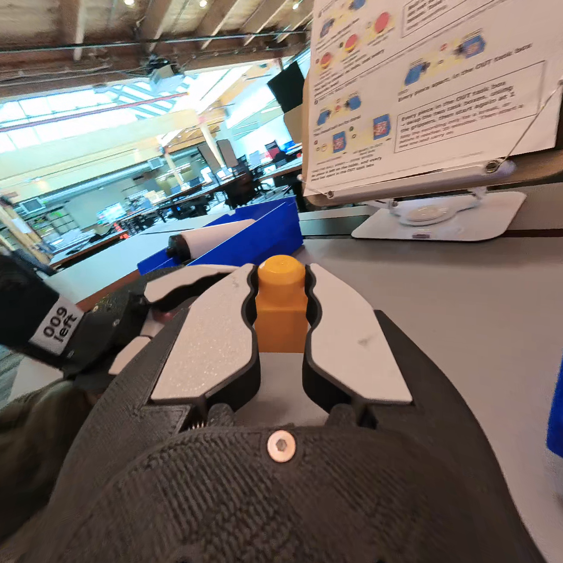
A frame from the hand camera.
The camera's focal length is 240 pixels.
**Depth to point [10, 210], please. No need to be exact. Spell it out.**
One hundred eighty-one inches

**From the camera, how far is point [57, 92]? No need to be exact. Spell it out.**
One hundred fifty inches

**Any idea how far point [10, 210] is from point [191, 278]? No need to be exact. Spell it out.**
Two hundred seventy-four inches

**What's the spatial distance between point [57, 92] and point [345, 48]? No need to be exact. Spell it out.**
Two hundred twenty-six inches

